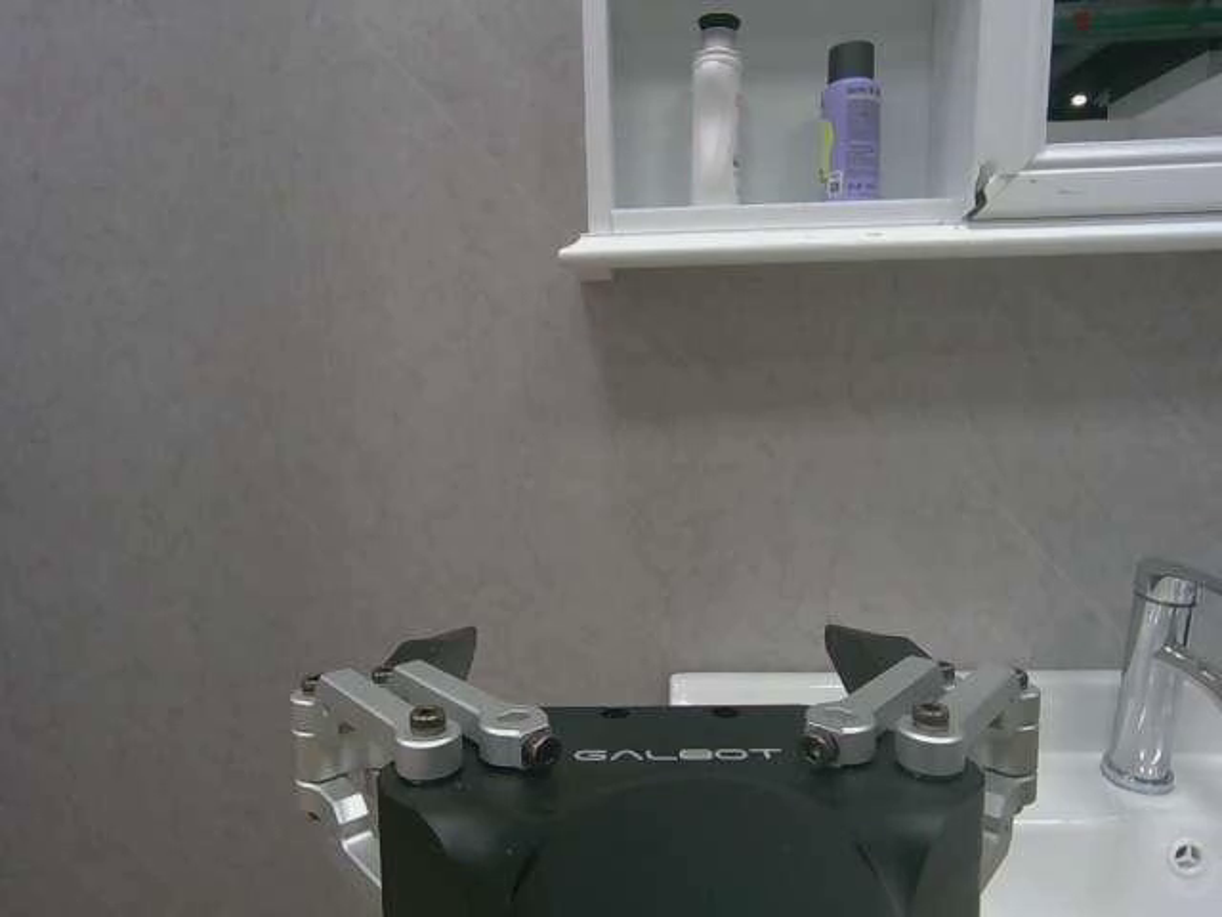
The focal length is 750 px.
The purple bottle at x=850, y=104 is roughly 41 mm across.
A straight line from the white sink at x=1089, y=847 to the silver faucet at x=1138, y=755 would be 93 mm long.
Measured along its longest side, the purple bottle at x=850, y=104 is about 118 mm.
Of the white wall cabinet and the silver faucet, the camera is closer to the white wall cabinet.
